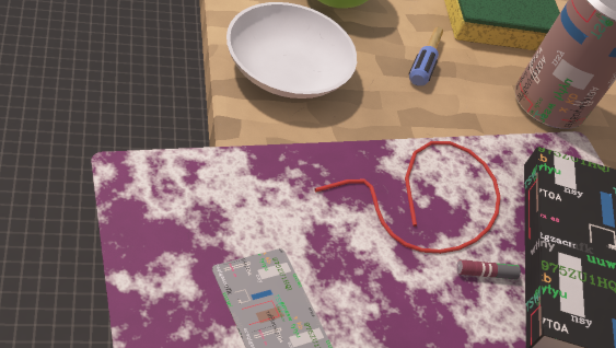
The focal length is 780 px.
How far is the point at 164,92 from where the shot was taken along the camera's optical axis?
5.675 ft

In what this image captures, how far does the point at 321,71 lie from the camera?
662 millimetres

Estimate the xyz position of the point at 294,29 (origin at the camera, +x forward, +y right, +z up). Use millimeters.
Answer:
(679, -12, 126)

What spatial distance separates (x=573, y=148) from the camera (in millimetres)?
681

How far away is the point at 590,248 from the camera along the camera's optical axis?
1.901ft

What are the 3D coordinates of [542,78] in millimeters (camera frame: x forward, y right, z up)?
(665, 193, 79)

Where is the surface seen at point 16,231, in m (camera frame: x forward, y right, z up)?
(1.417, -0.541, -0.107)

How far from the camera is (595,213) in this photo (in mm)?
603

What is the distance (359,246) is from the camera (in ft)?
1.834

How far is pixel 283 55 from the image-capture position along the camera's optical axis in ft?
2.180

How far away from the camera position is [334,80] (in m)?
0.648

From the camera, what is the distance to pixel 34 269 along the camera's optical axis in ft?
4.519
